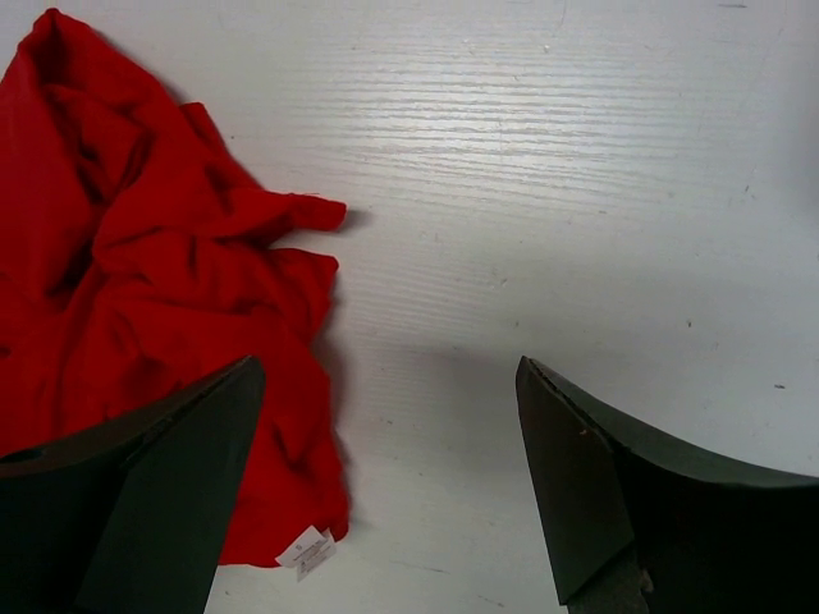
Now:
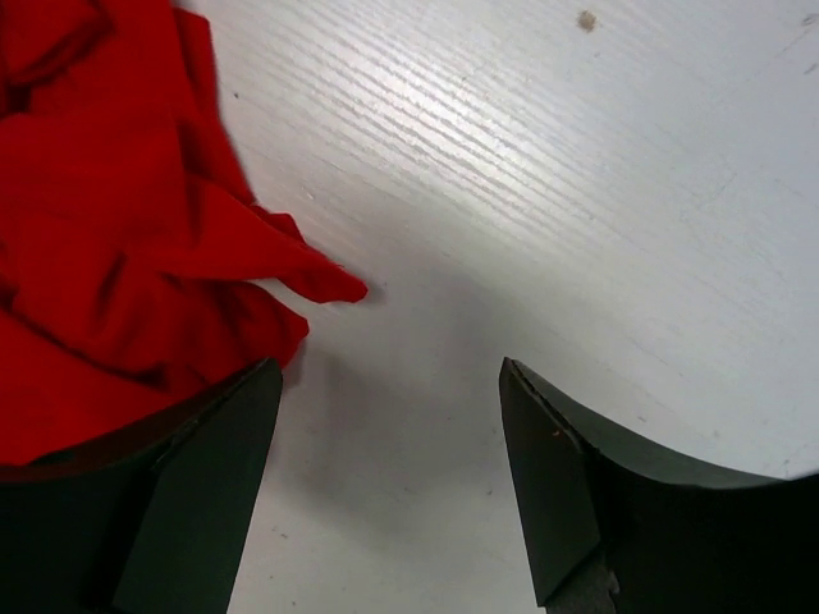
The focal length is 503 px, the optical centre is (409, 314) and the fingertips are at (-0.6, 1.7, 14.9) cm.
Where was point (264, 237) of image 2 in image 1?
[268, 200]
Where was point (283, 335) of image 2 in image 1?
[318, 269]
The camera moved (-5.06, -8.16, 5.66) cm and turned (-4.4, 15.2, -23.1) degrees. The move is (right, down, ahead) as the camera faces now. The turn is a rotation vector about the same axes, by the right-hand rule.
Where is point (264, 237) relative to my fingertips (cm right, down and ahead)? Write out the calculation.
Match in image 1: (268, 200)
Lens distortion: small
Corrected for the turn = (268, 200) rotated by (4.4, -15.2, 23.1) degrees = (182, 63)
Disparity in y = 63 − 237 = -174 px
Pixels from centre = 63 − 314 = -251 px
Depth = (focal length × move down − pixels from centre × move ahead) ÷ disparity = (503 × (-8.16) − (-251) × 5.66) ÷ (-174) = (-4104.48 − (-1420.66)) ÷ (-174) = -2683.82 ÷ (-174) = 15.4 cm
Right of the camera = (x − centre x) × depth ÷ focal length = (264 − 409) × 15.4 ÷ 503 = -4.4 cm
Down from the camera = (y − centre y) × depth ÷ focal length = (237 − 314) × 15.4 ÷ 503 = -2.4 cm
From the fingertips = (right, down, depth) − fingertips = (-4.4, -2.4, 15.4) − (-0.6, 1.7, 14.9) = (-3.8, -4.1, 0.5) cm
Between the fingers? no
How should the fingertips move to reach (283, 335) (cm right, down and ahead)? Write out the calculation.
Match in image 1: (318, 269)
Lens distortion: small
Corrected for the turn = (318, 269) rotated by (4.4, -15.2, 23.1) degrees = (208, 161)
Disparity in y = 161 − 335 = -174 px
Pixels from centre = 161 − 314 = -153 px
Depth = (focal length × move down − pixels from centre × move ahead) ÷ disparity = (503 × (-8.16) − (-153) × 5.66) ÷ (-174) = (-4104.48 − (-865.98)) ÷ (-174) = -3238.5 ÷ (-174) = 18.6 cm
Right of the camera = (x − centre x) × depth ÷ focal length = (283 − 409) × 18.6 ÷ 503 = -4.7 cm
Down from the camera = (y − centre y) × depth ÷ focal length = (335 − 314) × 18.6 ÷ 503 = 0.8 cm
From the fingertips = (right, down, depth) − fingertips = (-4.7, 0.8, 18.6) − (-0.6, 1.7, 14.9) = (-4.1, -0.9, 3.7) cm
Between the fingers? no
